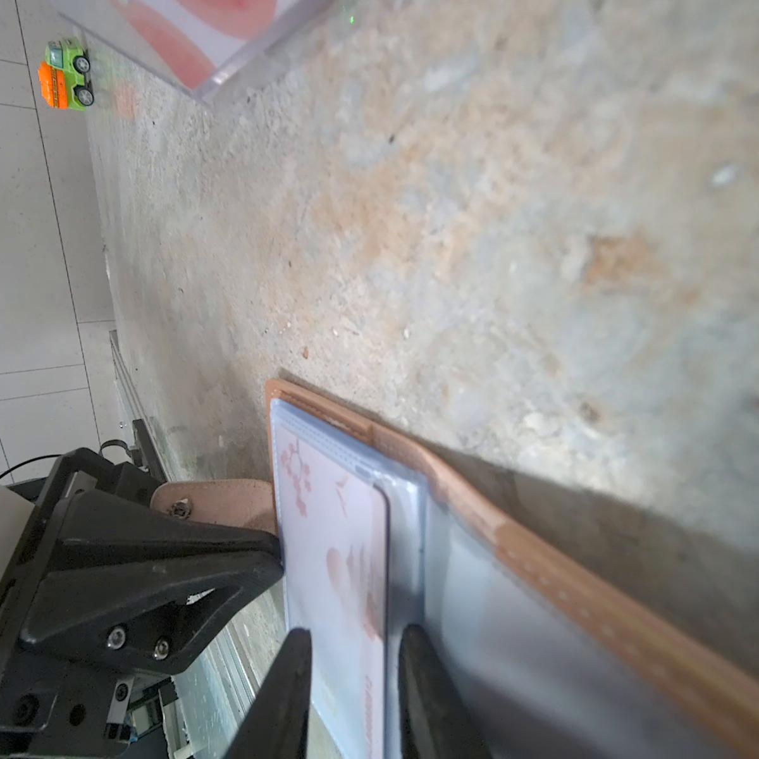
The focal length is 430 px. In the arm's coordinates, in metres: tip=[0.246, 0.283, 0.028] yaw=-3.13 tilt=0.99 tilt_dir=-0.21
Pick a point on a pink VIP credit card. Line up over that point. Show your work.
Pink VIP credit card: pixel (329, 507)
Going straight down, the gripper lands at: (386, 628)
Offset right in the image ~ -0.027 m
Offset up in the image ~ 0.017 m
Image right, in the arm's axes = (cos(yaw), sin(yaw)) = (cos(-3.13), sin(-3.13)) = (-1.000, -0.012)
Image up, in the arm's axes = (-sin(yaw), cos(yaw)) = (0.012, -1.000)
Move = offset right * image right + offset up * image up = -0.027 * (-1.000, -0.012) + 0.017 * (0.012, -1.000) = (0.027, -0.017) m
New position = tip + move = (0.246, 0.283) + (0.027, -0.017) = (0.273, 0.266) m
Length of the move = sqrt(0.027**2 + (-0.017)**2) = 0.032 m
Lined up to begin with (within 0.02 m)? 0.032 >= 0.02, so no
